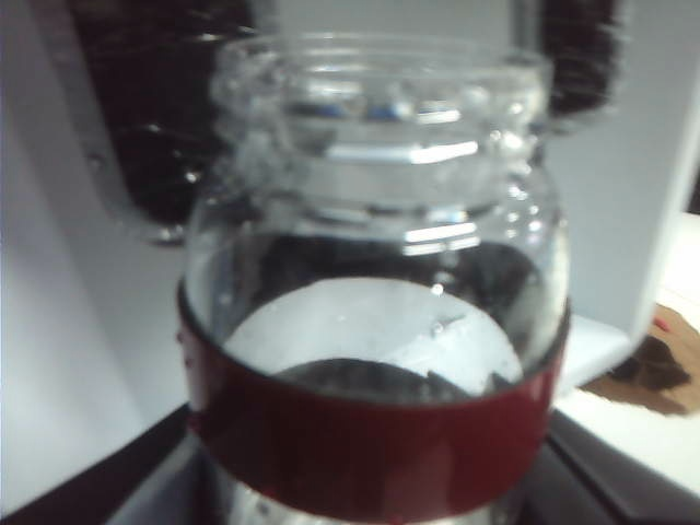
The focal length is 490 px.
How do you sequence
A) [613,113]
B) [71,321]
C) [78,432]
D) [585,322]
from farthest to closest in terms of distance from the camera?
[585,322], [613,113], [78,432], [71,321]

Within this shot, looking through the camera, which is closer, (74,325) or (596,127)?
(74,325)

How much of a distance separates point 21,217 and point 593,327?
0.757 ft

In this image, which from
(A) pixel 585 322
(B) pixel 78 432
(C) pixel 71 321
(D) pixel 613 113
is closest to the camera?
(C) pixel 71 321

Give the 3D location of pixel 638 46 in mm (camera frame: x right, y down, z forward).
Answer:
(103, -80, 183)

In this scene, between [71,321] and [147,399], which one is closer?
[71,321]

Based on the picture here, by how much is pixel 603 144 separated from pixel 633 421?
12.9 centimetres

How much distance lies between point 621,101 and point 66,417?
0.748ft

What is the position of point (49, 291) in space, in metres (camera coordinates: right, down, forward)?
(-0.076, 0.007, 0.123)

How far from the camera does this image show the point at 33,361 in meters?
0.136

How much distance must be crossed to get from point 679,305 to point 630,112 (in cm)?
15.5

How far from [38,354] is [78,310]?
1.9 centimetres

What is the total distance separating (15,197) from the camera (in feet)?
0.332

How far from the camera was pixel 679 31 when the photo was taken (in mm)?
168

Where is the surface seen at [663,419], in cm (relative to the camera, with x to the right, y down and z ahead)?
(14.2, 7.3, 23.3)

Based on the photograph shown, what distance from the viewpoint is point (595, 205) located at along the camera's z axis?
0.216 meters

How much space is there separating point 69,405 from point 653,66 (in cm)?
22.8

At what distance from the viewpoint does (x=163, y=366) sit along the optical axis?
0.166 metres

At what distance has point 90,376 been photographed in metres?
0.152

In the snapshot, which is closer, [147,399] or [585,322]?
[147,399]

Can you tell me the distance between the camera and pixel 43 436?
0.481 feet

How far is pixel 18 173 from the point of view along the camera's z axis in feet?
0.322

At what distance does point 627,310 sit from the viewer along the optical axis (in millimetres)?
225
